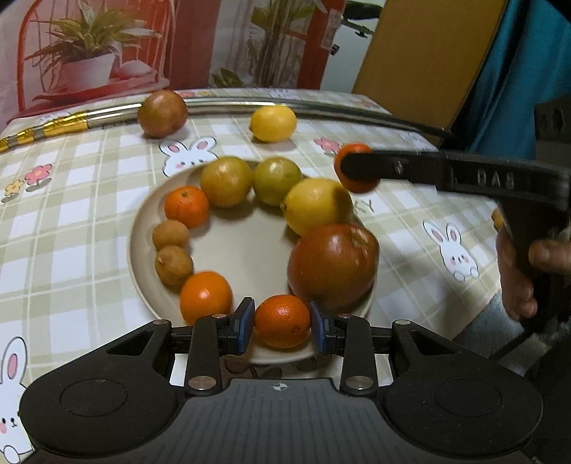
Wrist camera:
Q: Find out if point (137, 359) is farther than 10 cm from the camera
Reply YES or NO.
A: NO
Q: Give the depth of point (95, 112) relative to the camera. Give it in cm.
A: Somewhere near 28.6 cm.
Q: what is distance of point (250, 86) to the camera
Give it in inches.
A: About 27.5 in from the camera.
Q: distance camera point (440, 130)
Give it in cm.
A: 58.9 cm or so.
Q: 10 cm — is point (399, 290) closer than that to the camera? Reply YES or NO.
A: NO
